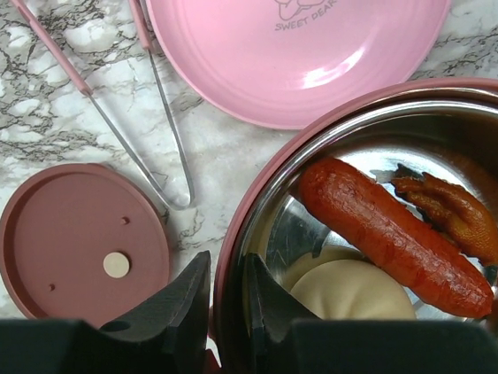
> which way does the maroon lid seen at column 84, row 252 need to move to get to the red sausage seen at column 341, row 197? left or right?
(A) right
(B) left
A
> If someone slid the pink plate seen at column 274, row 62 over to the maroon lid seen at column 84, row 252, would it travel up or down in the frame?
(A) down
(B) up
A
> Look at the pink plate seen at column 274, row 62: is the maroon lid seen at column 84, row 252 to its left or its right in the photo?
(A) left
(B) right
A
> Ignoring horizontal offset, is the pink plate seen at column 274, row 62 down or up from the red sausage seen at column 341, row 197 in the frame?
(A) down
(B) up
B
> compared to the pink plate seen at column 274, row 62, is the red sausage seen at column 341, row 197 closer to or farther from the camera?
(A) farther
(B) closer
B
